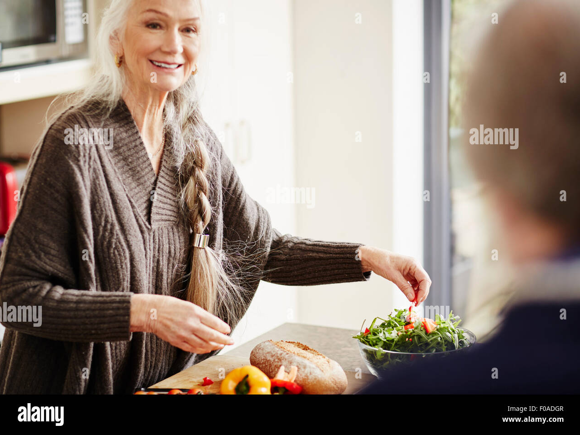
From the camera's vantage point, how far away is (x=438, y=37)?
2708mm

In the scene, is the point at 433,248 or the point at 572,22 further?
the point at 433,248

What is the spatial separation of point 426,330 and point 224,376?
40 centimetres

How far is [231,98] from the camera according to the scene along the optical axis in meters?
2.52

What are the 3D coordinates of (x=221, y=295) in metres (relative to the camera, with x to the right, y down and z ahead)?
(-0.16, 0.18, 1.41)

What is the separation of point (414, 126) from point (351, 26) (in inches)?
20.1

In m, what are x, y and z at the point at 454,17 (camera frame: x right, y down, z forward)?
(0.72, -0.87, 2.71)

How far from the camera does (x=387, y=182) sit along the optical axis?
2646 mm

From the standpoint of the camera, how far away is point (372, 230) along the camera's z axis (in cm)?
270

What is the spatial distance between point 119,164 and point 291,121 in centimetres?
170

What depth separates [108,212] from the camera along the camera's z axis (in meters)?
1.17

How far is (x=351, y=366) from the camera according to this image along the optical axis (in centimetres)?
129

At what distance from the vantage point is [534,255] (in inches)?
19.8

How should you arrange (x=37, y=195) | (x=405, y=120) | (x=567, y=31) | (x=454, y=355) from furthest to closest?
(x=405, y=120) → (x=37, y=195) → (x=454, y=355) → (x=567, y=31)

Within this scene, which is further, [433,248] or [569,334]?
[433,248]

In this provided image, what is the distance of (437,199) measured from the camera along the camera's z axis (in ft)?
9.19

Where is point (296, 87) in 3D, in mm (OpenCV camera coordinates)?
(29, -594, 2834)

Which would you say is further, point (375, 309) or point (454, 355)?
point (375, 309)

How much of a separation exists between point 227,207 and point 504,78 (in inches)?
39.3

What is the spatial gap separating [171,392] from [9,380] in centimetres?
34

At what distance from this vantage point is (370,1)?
257cm

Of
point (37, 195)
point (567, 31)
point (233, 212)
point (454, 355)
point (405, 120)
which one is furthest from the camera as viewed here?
point (405, 120)

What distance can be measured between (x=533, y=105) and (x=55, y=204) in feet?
2.83
